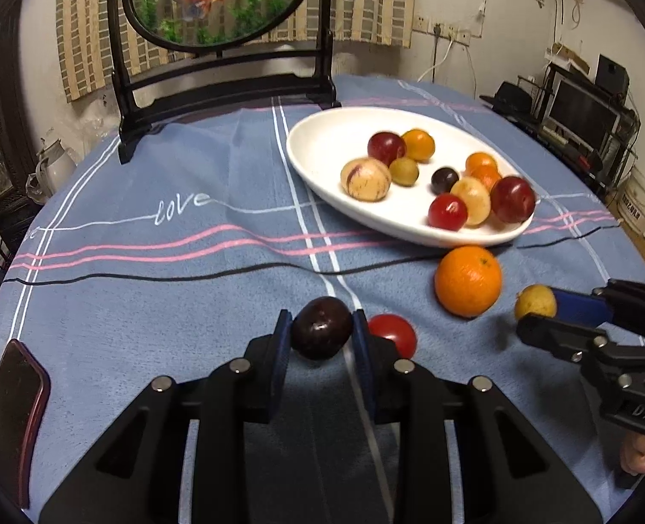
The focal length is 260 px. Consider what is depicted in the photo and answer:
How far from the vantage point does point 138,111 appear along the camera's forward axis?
297 millimetres

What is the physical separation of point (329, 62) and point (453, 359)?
0.433 metres

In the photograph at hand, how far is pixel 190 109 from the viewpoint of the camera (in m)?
0.330

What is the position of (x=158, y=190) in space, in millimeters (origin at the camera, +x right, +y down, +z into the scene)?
(-169, -71, 224)

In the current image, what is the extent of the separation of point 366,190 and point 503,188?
11.2cm

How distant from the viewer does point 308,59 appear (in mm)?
807

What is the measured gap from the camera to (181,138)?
30.2 cm

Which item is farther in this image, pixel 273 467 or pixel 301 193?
pixel 301 193

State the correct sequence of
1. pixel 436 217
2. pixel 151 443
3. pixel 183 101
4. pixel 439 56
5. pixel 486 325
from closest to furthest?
pixel 151 443, pixel 486 325, pixel 436 217, pixel 183 101, pixel 439 56

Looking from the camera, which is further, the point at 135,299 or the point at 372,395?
the point at 135,299

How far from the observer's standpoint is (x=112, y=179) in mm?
247

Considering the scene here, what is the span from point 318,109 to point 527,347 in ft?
1.384

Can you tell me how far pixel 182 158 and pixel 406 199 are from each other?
0.832 ft

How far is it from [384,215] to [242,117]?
0.318 metres

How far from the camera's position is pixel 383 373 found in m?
0.079

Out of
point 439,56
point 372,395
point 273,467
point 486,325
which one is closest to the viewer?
point 372,395

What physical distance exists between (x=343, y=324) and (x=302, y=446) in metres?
0.065

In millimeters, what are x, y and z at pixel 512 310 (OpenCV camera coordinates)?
(138, 37, 153)

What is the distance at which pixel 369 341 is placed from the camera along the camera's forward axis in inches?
3.76

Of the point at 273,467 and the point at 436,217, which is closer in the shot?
the point at 273,467

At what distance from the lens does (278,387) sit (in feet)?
0.268

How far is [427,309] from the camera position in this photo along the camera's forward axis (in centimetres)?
15.8

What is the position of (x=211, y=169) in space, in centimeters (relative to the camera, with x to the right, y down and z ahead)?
(-11.6, -9.6, 24.5)
